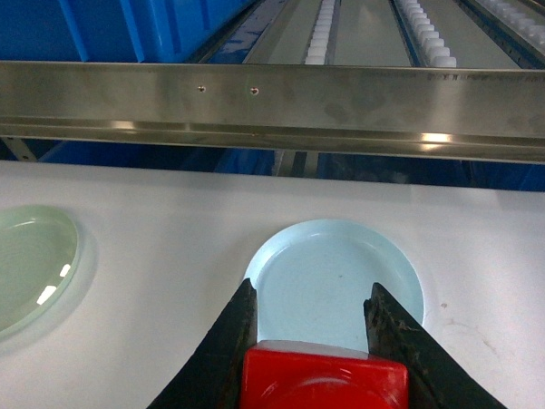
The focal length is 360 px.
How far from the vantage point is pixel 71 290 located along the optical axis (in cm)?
40.9

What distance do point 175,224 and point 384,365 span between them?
424 millimetres

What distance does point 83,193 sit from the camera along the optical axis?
52.0cm

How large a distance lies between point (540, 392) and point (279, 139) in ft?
1.148

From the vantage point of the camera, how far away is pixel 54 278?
41.4 cm

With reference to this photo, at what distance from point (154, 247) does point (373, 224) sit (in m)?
0.272

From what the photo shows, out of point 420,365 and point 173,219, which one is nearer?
point 420,365

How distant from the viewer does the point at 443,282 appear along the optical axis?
1.283ft

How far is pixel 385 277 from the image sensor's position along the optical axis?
0.391m

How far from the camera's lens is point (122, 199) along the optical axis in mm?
505

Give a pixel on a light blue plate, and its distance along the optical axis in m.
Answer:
[335,274], 0.400 m

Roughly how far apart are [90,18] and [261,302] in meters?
0.333

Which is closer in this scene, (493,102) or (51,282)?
(493,102)

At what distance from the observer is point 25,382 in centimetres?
34.8

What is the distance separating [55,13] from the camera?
0.357 metres

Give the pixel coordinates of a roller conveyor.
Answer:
(380, 25)

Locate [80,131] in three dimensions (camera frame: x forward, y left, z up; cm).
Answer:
(46.3, 24.5, 9.4)

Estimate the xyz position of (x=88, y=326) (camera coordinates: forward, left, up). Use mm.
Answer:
(380, 195, -130)

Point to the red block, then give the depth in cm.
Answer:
(321, 384), 6.6 cm

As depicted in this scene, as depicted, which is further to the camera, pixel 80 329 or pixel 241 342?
pixel 80 329
